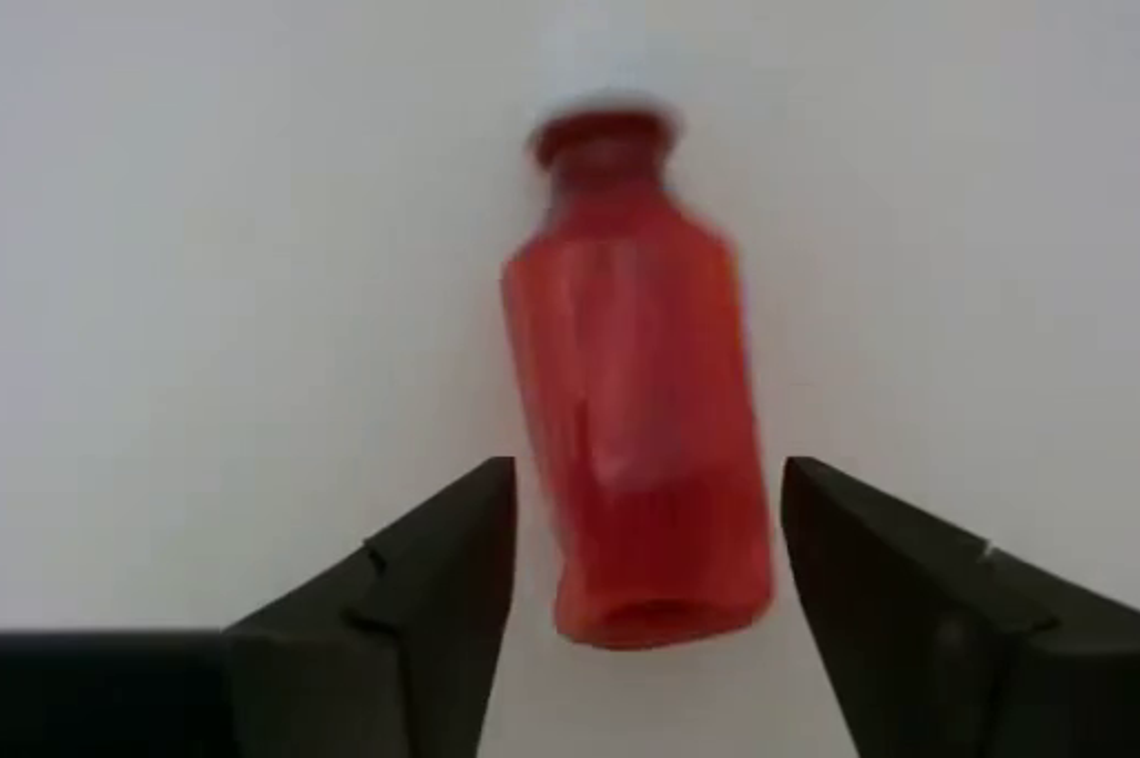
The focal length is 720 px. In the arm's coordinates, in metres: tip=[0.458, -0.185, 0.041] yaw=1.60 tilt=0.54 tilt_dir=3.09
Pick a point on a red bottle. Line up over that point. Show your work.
Red bottle: at (637, 413)
Where the gripper would land: (650, 485)
Gap right in the picture: about -0.003 m
Gap up in the picture: about 0.010 m
Picture right, in the arm's axes = (cos(yaw), sin(yaw)) = (cos(1.60), sin(1.60)) = (-0.029, 1.000)
Picture up, in the arm's axes = (-sin(yaw), cos(yaw)) = (-1.000, -0.029)
Move = gap right * picture right + gap up * picture up = -0.003 * (-0.029, 1.000) + 0.010 * (-1.000, -0.029) = (-0.010, -0.003) m
Target = tip + move = (0.458, -0.185) + (-0.010, -0.003) = (0.448, -0.188) m
Distance to move = sqrt((-0.010)^2 + (-0.003)^2) = 0.010 m
Lined up before moving (within 0.02 m)? 0.010 < 0.02, so yes
